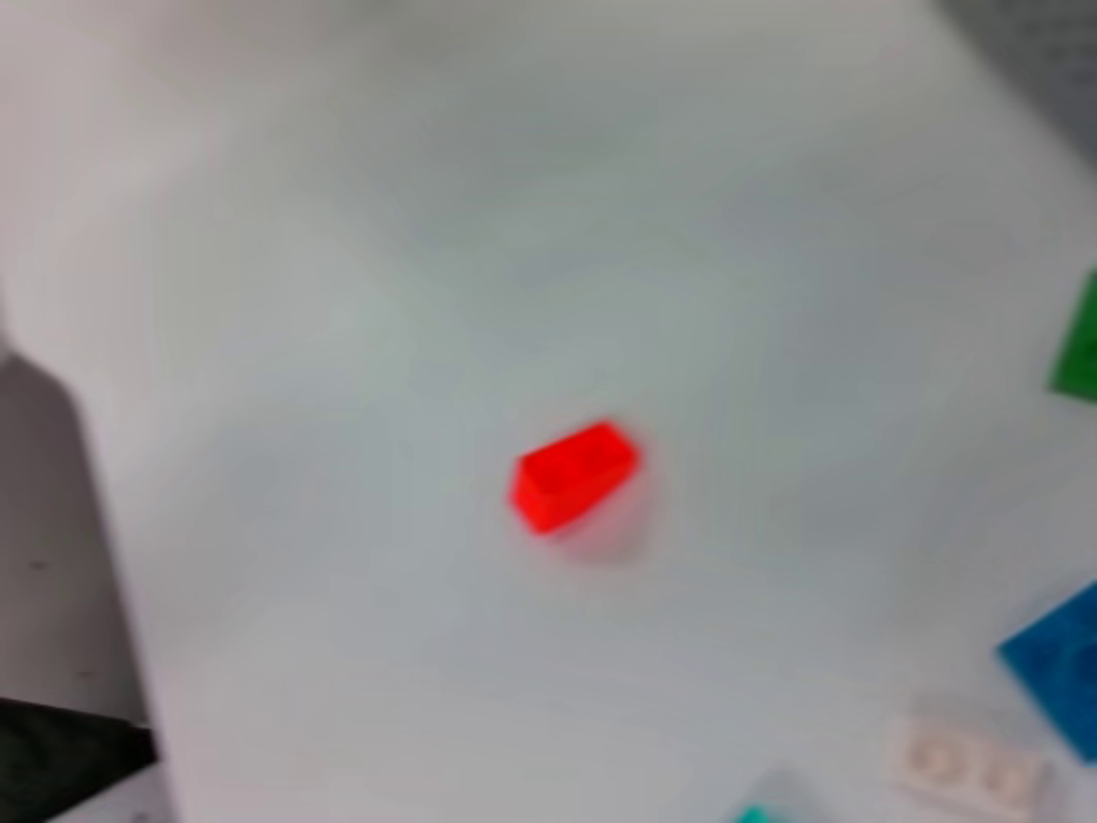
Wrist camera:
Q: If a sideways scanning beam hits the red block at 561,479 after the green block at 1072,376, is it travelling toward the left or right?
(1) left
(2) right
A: (1) left
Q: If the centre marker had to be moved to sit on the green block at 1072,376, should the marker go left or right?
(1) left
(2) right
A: (2) right
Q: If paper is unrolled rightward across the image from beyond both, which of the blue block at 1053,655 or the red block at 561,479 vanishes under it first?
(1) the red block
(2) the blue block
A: (1) the red block
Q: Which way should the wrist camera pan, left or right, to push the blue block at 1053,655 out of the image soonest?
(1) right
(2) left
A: (2) left
